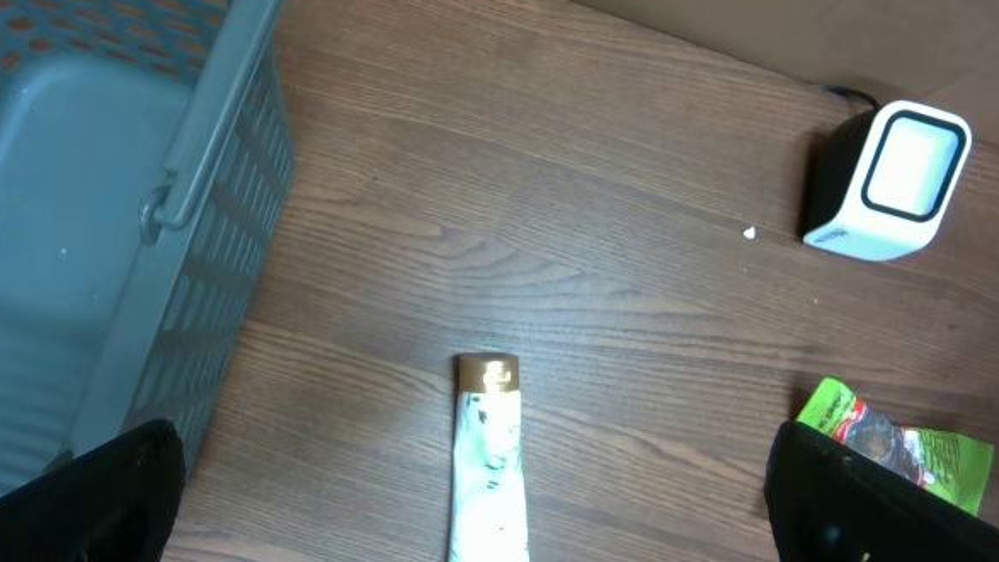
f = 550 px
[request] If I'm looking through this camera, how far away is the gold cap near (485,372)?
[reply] 430 millimetres
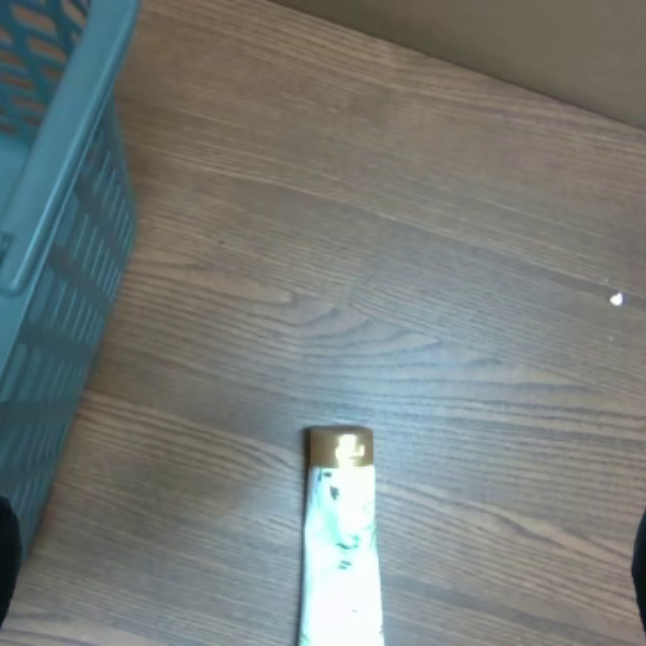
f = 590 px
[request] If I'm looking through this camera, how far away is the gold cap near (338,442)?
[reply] 431 millimetres
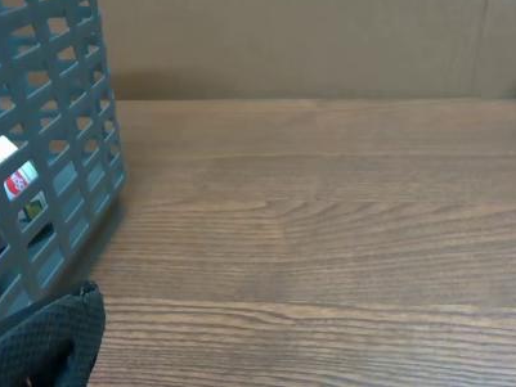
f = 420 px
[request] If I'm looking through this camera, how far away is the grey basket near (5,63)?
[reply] 225 millimetres
